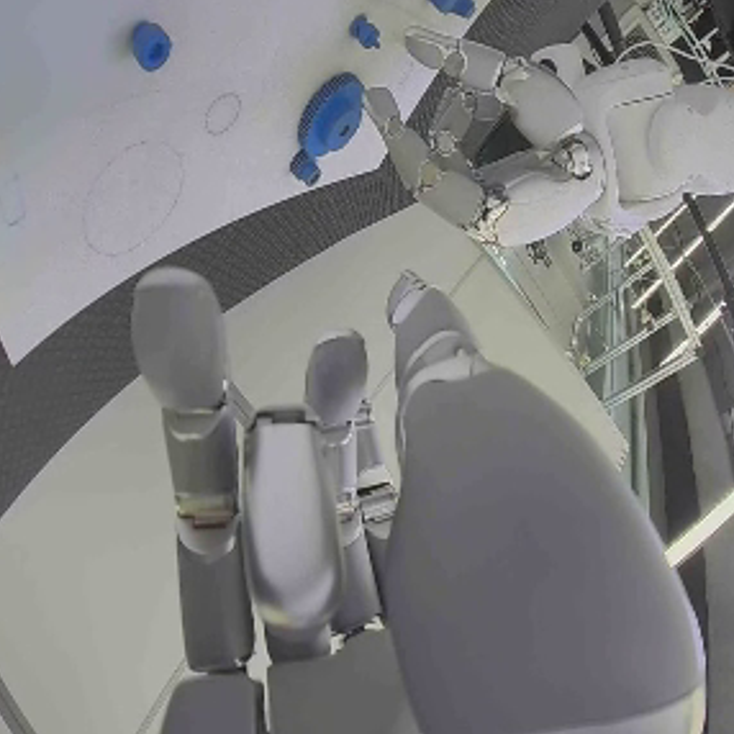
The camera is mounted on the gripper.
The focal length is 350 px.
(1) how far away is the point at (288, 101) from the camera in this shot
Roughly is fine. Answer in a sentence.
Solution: The distance from the camera to the point at (288, 101) comes out to 0.2 m.
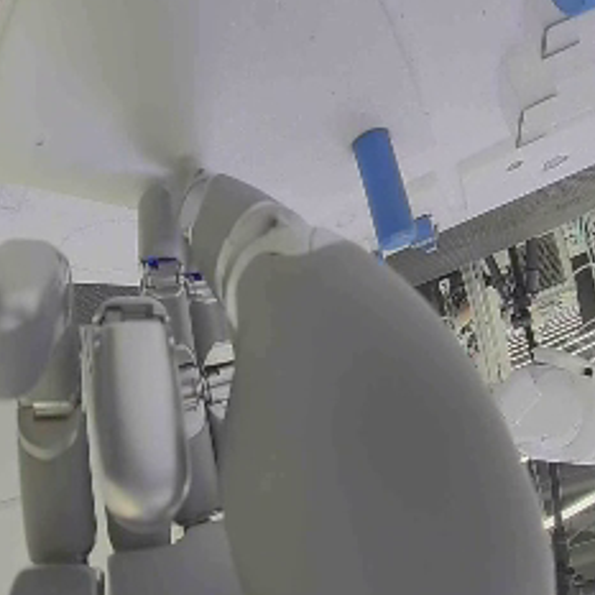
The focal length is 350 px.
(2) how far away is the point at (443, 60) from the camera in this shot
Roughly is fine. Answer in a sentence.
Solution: The distance from the camera to the point at (443, 60) comes out to 0.1 m.
